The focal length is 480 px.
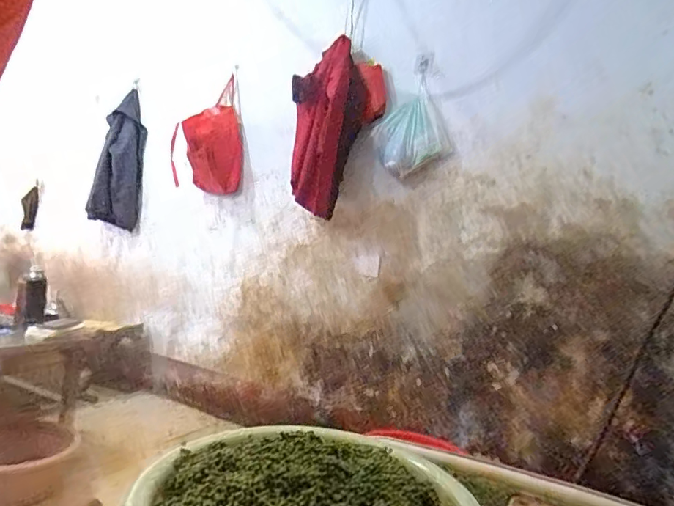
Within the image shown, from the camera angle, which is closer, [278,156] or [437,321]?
[437,321]

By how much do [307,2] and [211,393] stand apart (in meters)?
1.787

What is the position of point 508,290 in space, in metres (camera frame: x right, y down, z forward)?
(0.582, 0.126, 1.637)

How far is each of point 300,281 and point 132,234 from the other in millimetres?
1062

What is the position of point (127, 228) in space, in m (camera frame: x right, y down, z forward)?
(-1.109, -0.130, 2.545)

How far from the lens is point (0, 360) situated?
1.880m

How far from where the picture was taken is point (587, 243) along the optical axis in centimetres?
151.0

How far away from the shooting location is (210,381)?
223.7cm

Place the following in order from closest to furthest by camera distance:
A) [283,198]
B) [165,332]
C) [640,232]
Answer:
[640,232], [283,198], [165,332]

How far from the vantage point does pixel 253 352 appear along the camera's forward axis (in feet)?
7.071

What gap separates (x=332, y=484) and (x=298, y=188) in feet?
4.951

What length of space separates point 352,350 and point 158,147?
4.735 feet

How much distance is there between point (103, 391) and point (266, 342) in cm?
82.6

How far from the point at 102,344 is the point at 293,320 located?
1.023 meters

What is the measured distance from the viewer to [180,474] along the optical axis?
0.548 metres

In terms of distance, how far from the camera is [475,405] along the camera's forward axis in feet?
5.586

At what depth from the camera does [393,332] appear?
184.4cm

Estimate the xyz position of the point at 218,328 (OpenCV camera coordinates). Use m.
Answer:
(-0.550, 0.352, 2.237)

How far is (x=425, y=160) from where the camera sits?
1.730 meters

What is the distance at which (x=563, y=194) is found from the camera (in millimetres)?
1547

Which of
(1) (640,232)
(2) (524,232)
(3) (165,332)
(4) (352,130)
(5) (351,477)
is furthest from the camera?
(3) (165,332)

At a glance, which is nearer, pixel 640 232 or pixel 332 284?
pixel 640 232

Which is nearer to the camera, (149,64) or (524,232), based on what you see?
(524,232)
